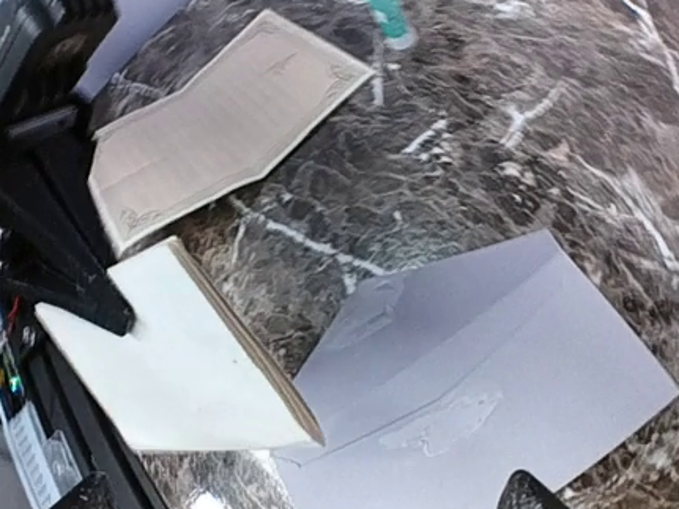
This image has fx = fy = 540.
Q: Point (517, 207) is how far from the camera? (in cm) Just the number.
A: 33.1
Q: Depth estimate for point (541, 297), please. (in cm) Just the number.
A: 30.1
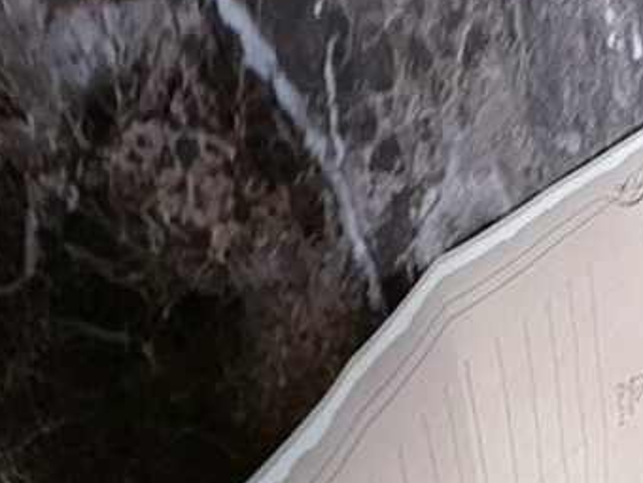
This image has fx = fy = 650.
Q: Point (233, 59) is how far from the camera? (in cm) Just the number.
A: 12.0
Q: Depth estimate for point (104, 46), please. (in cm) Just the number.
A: 10.6
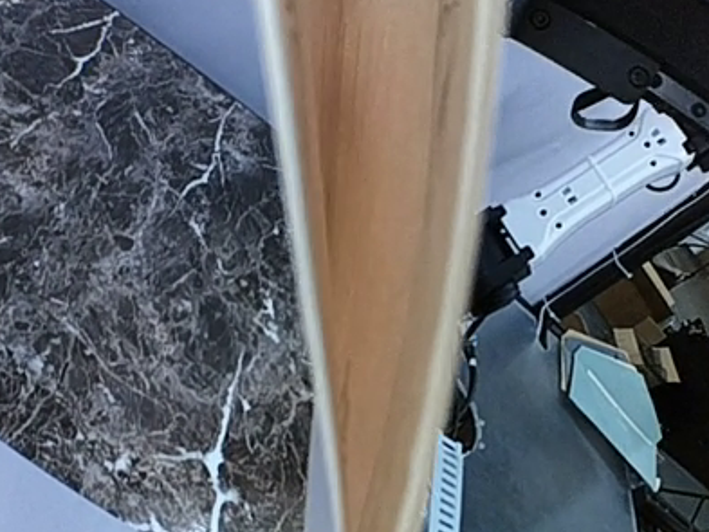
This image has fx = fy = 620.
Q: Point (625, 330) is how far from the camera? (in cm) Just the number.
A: 352.1
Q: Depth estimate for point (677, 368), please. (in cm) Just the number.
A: 334.5
